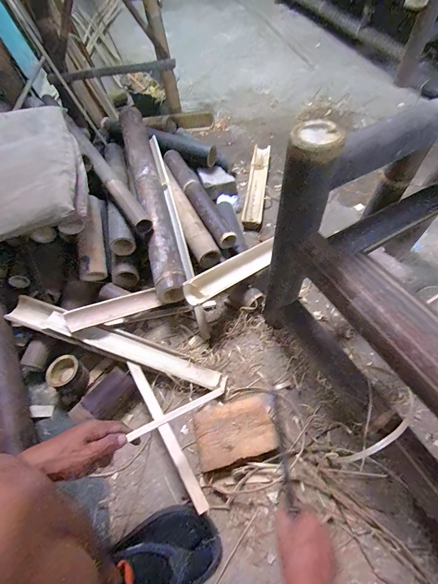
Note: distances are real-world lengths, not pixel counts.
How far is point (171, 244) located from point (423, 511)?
0.781 meters

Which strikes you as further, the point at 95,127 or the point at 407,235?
the point at 95,127

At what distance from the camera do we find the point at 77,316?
0.701m

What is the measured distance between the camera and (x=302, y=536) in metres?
0.418

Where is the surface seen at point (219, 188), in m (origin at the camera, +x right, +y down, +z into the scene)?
(0.002, -0.368, 1.030)

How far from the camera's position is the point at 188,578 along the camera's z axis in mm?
490

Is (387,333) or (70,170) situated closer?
(387,333)

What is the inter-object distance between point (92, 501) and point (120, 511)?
60mm

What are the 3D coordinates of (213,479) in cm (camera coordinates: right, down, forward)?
(-1.1, 37.9, 58.6)

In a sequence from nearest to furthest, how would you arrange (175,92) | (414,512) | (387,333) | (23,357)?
(387,333) → (414,512) → (23,357) → (175,92)

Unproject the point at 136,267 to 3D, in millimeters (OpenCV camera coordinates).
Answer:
(-237, -69, 827)

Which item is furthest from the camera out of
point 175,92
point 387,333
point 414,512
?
point 175,92

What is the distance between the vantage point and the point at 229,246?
82.1cm

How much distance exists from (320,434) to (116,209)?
80.2cm

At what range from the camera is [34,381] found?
690 millimetres

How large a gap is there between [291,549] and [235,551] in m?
0.177

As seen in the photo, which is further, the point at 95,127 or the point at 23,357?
the point at 95,127

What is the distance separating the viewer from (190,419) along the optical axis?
0.656 meters

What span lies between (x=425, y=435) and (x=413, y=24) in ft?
5.461

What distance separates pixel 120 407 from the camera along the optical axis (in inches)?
25.98

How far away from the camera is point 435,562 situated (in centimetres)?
51.3

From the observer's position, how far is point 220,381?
695 mm

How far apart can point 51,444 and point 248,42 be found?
2.353 meters
